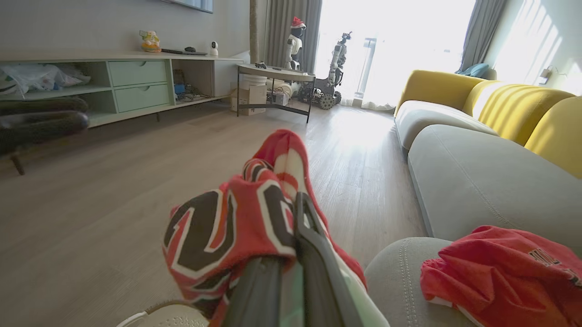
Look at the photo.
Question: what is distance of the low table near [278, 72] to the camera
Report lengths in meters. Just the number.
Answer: 2.060

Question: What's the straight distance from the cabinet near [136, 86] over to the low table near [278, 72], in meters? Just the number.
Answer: 1.120

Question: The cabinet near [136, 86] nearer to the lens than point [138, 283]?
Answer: no

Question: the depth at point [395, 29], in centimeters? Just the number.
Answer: 339.9

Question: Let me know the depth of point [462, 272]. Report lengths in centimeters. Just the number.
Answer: 26.5

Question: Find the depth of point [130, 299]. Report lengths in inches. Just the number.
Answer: 23.6

